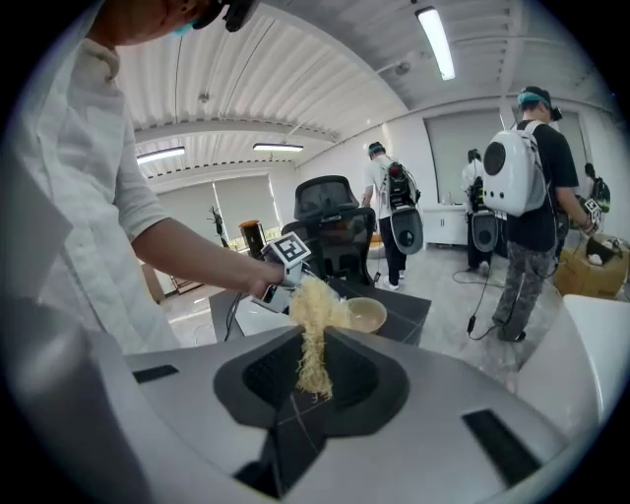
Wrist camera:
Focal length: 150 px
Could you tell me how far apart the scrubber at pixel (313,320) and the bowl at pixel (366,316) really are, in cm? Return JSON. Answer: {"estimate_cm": 29.5}
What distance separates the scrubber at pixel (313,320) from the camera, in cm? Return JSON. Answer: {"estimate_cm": 11.2}
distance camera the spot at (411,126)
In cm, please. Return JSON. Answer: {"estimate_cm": 214.3}
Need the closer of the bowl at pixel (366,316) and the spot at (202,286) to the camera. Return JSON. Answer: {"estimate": "bowl at pixel (366,316)"}
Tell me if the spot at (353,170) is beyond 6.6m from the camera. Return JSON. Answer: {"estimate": false}
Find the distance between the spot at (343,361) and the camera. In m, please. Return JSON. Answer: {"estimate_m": 0.076}
